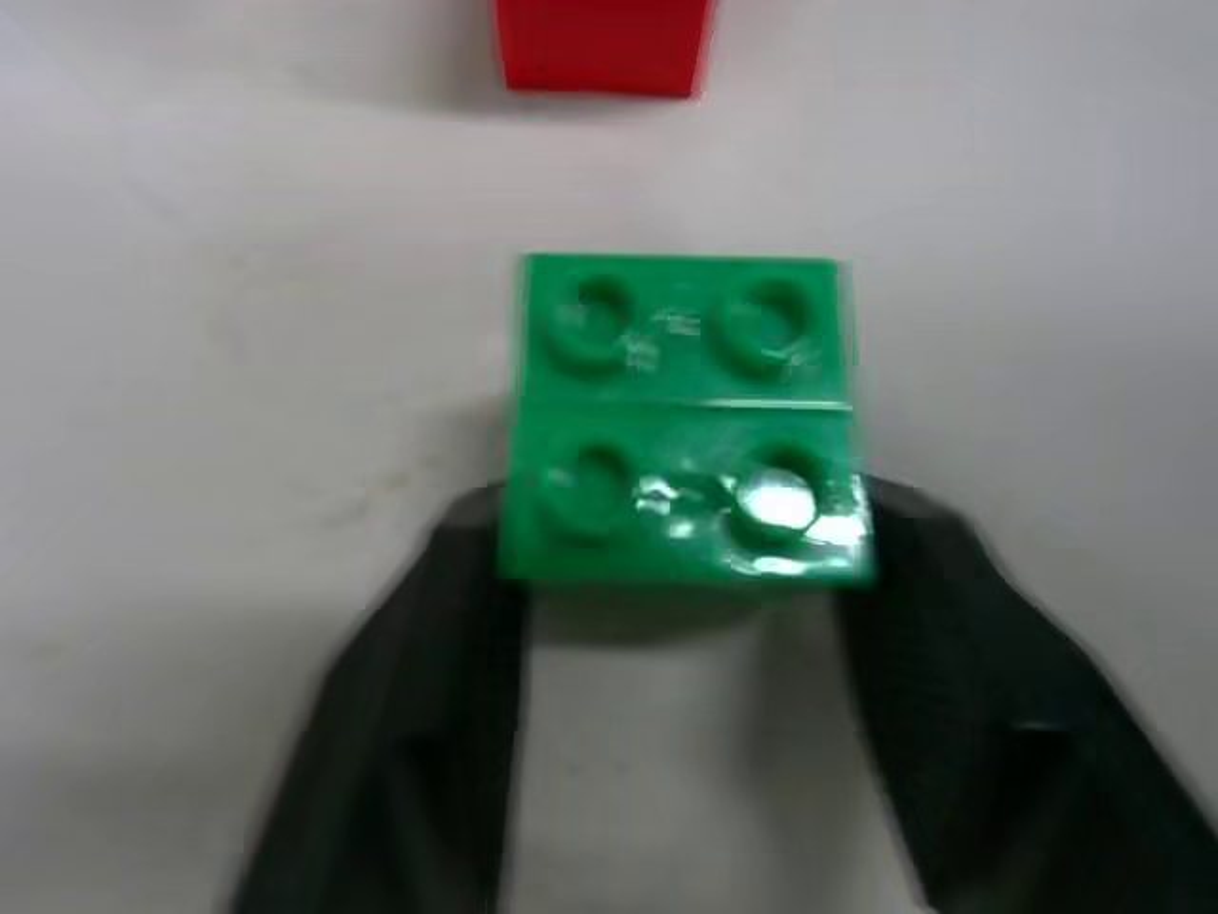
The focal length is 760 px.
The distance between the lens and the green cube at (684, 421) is 76 millimeters.
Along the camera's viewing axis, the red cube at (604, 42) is 101 millimeters out.
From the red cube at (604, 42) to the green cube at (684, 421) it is 59 millimeters.
